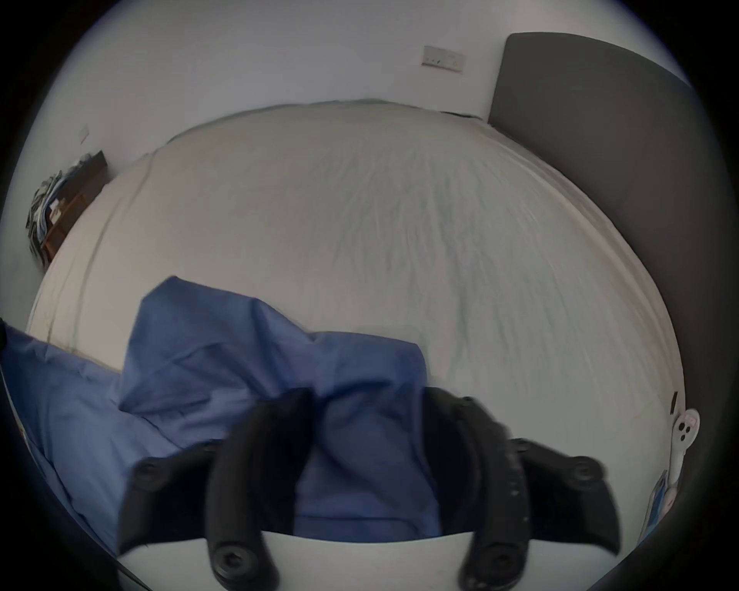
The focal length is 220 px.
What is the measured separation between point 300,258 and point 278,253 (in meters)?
0.020

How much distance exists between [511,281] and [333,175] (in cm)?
22.1

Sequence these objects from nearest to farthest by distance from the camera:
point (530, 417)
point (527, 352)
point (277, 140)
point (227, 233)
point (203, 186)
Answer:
point (530, 417)
point (527, 352)
point (227, 233)
point (203, 186)
point (277, 140)

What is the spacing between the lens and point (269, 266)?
15.2cm

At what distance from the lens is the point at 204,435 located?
0.083 metres

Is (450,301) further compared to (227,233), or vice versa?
(227,233)

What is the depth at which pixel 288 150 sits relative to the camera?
28.8 centimetres

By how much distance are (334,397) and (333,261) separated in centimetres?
9.3

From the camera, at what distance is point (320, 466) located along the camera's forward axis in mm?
87

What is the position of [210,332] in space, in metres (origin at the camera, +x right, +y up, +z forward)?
(-0.103, -0.024, 0.116)

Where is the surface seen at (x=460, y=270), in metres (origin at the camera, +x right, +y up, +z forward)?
(0.070, 0.020, 0.159)

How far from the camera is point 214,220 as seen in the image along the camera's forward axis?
0.184 metres

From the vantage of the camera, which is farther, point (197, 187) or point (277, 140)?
point (277, 140)

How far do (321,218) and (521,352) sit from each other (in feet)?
0.629

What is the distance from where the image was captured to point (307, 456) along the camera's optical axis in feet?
0.292

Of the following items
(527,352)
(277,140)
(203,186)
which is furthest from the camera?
(277,140)

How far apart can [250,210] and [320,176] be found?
9.3cm

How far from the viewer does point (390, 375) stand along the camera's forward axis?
11.4cm

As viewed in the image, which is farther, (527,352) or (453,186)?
(453,186)

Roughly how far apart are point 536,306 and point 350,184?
21.9 centimetres

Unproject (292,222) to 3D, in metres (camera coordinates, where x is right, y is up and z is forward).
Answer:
(-0.069, 0.065, 0.180)

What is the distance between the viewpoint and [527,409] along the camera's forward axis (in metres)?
0.100

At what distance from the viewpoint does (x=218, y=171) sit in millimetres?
256
